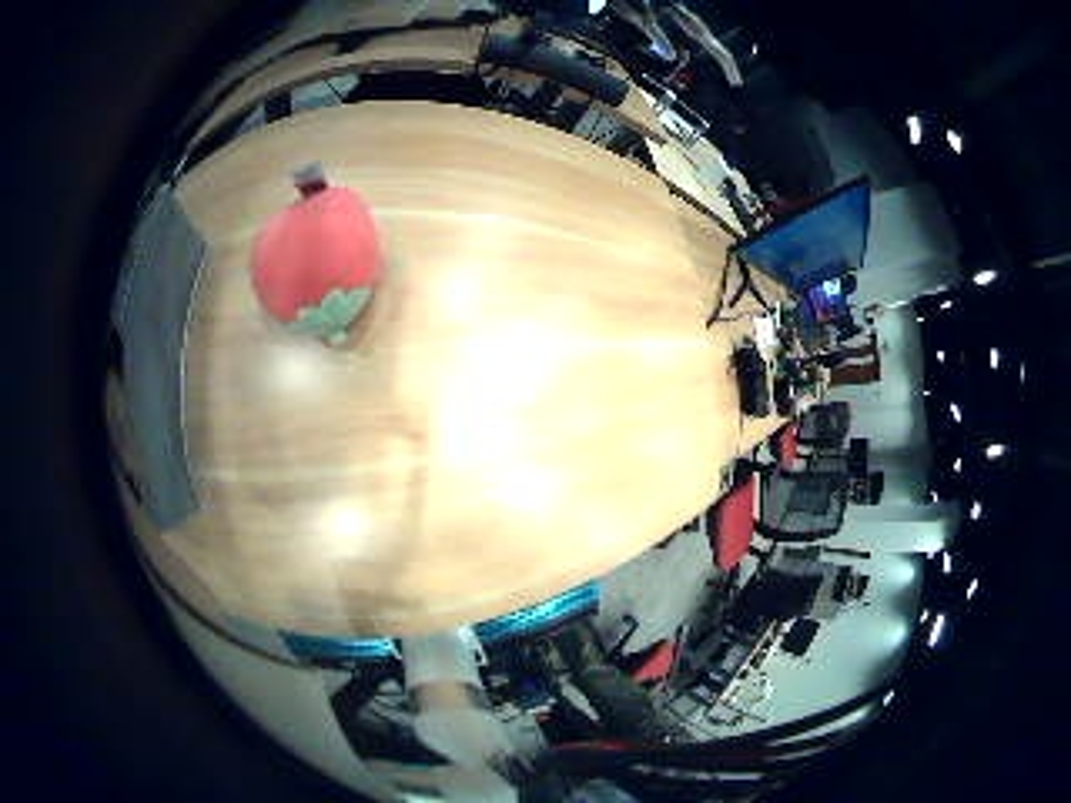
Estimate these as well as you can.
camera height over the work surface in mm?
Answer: about 259 millimeters
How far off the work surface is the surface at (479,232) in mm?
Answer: about 0 millimeters
